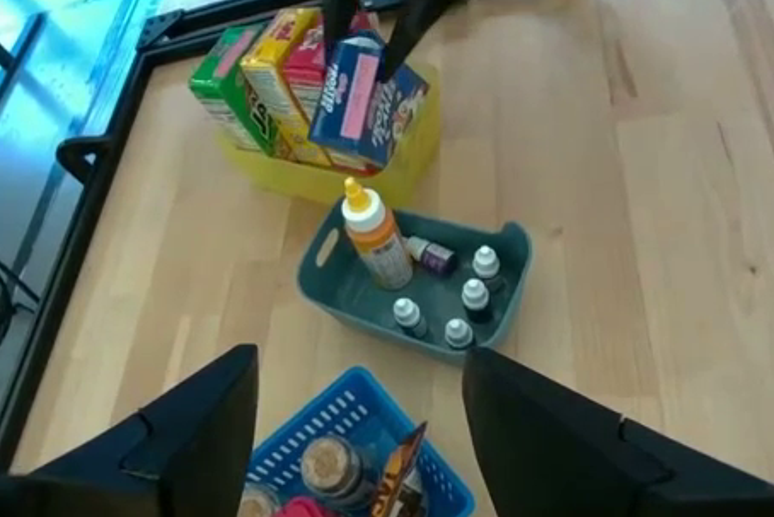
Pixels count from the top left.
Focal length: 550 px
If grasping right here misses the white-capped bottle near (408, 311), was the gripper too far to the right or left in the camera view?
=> left
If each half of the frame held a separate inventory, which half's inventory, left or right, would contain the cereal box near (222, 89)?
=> left
